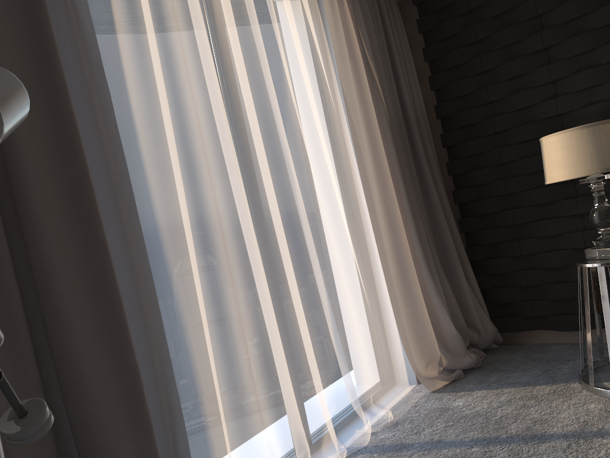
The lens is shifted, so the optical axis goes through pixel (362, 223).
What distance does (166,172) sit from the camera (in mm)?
1743

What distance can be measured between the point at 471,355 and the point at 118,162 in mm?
2287

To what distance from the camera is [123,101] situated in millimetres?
1680

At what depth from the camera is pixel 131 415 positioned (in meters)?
1.33

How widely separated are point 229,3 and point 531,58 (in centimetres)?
186

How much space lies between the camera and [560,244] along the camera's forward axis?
3203 millimetres

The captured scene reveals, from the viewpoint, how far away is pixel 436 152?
3.72 meters

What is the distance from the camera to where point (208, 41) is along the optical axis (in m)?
2.10

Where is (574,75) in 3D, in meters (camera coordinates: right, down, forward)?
(1.21, -0.85, 2.99)

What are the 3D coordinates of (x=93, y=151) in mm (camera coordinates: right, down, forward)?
(-757, -204, 1477)

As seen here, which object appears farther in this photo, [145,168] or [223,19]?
[223,19]

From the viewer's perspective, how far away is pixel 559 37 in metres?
3.03

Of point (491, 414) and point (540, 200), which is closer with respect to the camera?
point (491, 414)

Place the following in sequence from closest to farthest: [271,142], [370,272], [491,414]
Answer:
[271,142] < [491,414] < [370,272]

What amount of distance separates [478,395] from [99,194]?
2097 millimetres

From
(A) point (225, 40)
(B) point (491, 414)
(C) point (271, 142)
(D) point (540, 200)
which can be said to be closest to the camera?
(A) point (225, 40)

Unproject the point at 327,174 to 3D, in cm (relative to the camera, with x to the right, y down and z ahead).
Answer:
(-17, -24, 258)

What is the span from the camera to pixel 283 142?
89.9 inches

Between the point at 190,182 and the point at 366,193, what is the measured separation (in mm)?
1175

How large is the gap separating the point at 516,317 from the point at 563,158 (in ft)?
4.47

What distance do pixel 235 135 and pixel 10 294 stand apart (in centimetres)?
109

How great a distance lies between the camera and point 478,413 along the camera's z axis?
2.52 meters

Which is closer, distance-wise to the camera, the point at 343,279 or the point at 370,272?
the point at 343,279
